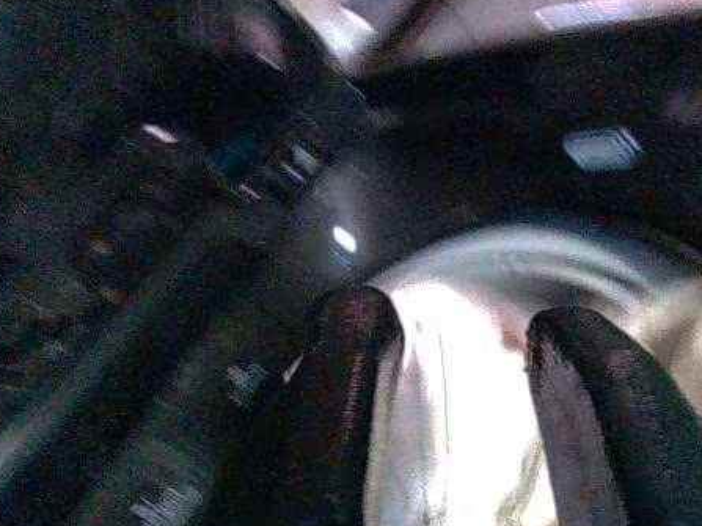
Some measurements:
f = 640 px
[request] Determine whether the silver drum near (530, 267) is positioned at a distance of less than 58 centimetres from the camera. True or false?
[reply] true
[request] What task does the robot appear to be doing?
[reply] Unclear; possibly reaching toward a round metal object
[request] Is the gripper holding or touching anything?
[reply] The fingers are apart and do not clearly hold anything, though the blur makes contact hard to rule out.
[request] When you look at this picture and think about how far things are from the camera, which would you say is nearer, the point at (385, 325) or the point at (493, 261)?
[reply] That's the point at (385, 325).
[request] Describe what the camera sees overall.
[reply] The view is dark, grainy and blurred, with two dark gripper fingers reaching in from the bottom. A shiny, curved silver surface lies beyond and between the fingers, with a very bright area in the middle. The surroundings are mostly black, with a few small glints of light.
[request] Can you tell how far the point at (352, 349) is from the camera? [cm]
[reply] Its depth is about 8.0 centimetres.
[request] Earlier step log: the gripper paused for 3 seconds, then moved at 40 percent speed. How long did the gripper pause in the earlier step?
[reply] The gripper paused for 3 seconds.
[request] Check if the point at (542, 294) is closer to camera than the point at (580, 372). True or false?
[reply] false
